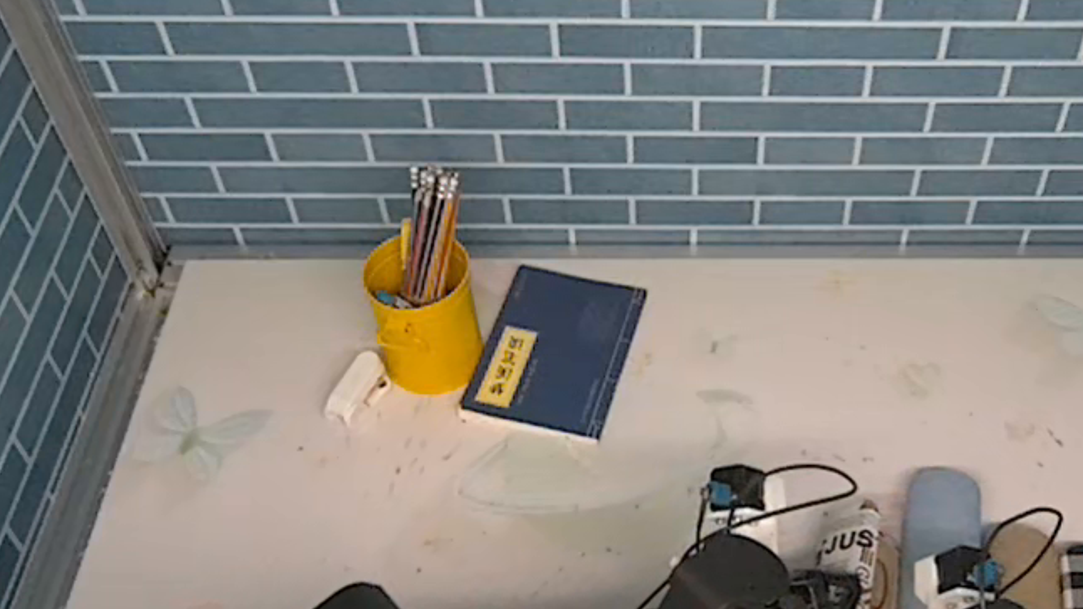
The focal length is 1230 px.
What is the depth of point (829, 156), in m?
1.172
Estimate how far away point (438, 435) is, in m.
1.091
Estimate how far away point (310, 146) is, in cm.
116.6
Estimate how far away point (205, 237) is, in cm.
125.6
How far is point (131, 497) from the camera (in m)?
1.059
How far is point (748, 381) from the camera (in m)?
1.136
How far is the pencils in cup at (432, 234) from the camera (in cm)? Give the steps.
Real size ≈ 12.3 cm
Endpoints: (429, 305), (435, 164)
Apparent size = √((435 − 429)² + (305 − 164)²) = 141 px
Distance from the camera = focal length × real size ÷ apparent size = 1230 × 12.3 ÷ 141 = 107.3 cm
